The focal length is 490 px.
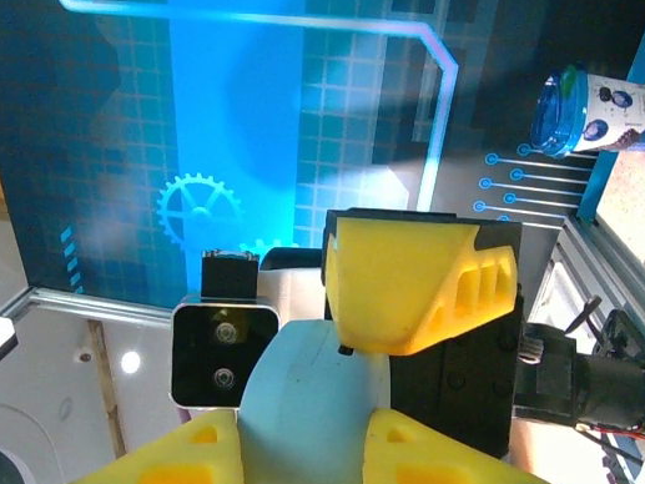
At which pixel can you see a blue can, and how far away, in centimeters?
(603,110), 49.6 centimeters

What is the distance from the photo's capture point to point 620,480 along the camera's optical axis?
48.6cm

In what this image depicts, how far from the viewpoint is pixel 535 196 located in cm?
72.0

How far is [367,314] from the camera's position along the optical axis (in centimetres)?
10.4

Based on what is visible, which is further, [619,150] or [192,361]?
[619,150]

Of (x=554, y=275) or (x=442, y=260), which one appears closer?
(x=442, y=260)

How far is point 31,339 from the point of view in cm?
271.9

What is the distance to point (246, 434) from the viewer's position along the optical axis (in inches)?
3.20

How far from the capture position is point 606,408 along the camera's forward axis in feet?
1.43

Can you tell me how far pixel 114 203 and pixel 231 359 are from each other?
731 millimetres

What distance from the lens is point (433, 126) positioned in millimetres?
694

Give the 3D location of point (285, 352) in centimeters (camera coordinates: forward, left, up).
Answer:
(9.9, 0.8, -2.3)

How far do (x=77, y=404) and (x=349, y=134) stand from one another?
3296 mm

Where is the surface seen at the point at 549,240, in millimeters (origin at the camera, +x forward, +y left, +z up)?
(747, -340, 2)

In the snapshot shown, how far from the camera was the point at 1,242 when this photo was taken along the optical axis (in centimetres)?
222.6

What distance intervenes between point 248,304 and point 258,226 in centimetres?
63.3

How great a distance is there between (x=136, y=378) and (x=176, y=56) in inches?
126.23

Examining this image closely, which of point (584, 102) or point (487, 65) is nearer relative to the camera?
point (584, 102)
